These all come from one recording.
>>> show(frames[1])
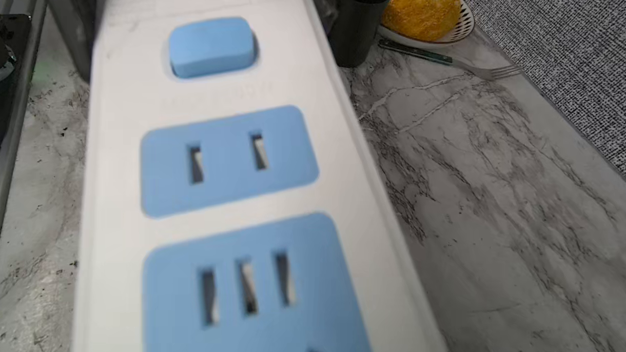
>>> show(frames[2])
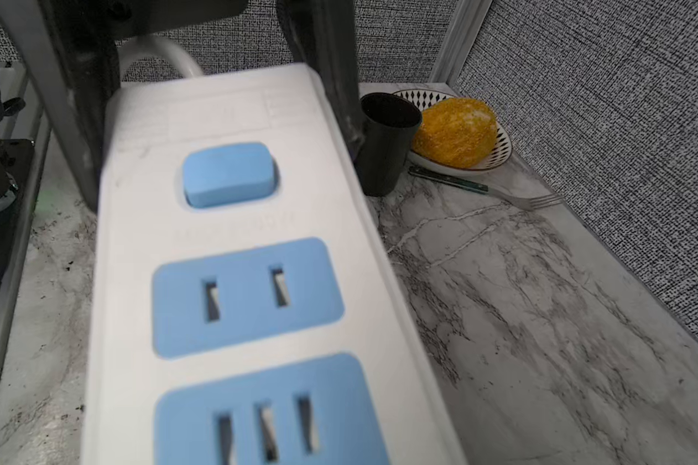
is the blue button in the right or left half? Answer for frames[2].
Left.
